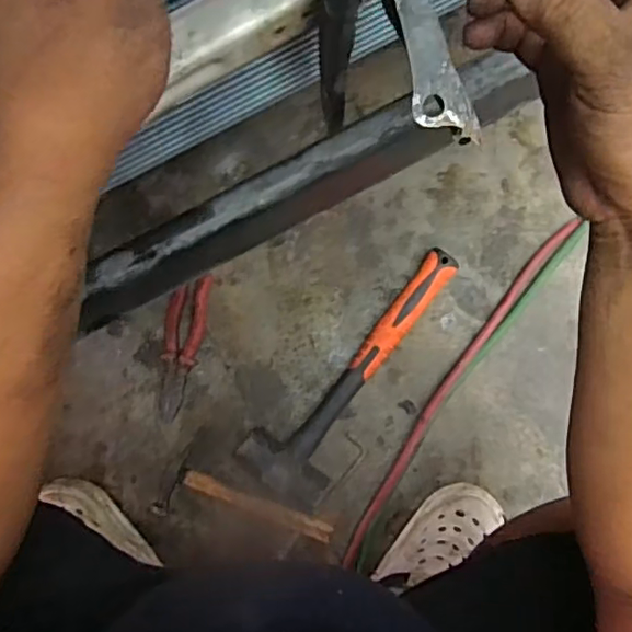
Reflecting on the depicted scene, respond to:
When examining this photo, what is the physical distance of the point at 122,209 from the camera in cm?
87.5

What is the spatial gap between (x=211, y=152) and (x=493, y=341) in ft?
1.471

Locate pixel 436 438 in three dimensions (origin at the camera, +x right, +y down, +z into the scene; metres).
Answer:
(0.164, 0.167, 0.843)

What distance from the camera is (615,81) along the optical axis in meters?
0.244

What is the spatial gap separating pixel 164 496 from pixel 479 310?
0.491 m

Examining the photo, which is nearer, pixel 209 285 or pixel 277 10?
pixel 277 10

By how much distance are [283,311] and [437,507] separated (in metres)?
0.329

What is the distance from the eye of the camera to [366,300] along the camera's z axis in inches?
33.96

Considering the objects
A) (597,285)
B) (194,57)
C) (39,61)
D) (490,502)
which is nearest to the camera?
(39,61)

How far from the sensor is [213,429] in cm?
85.9

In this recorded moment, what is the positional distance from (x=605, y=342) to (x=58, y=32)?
0.904ft

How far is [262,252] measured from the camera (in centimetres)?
86.9

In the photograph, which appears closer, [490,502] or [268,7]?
[268,7]

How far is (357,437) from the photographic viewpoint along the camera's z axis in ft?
2.780

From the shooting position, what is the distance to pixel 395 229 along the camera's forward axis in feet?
2.819

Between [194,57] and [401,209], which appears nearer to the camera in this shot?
[194,57]

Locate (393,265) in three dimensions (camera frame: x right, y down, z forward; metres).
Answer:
(0.106, -0.066, 0.859)

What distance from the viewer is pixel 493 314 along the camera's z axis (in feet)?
2.775

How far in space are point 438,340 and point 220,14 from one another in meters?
0.558

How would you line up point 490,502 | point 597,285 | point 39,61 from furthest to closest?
point 490,502 → point 597,285 → point 39,61

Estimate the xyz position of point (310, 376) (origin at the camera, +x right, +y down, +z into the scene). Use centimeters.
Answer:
(-0.6, 8.3, 85.5)

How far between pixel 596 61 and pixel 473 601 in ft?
1.356

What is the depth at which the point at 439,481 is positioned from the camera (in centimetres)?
84.0
